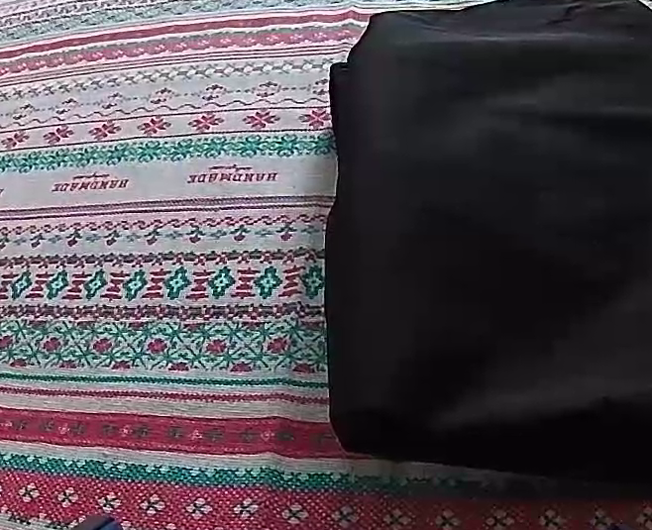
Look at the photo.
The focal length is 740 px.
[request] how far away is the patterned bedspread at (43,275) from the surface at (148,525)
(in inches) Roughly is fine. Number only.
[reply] 5
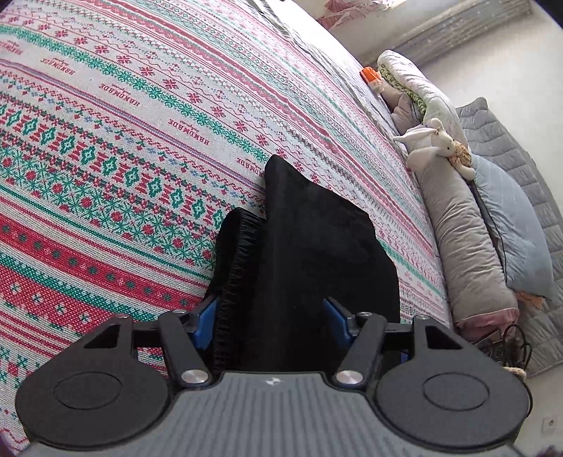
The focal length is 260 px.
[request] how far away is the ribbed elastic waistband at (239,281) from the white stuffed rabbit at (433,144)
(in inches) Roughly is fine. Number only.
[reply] 35
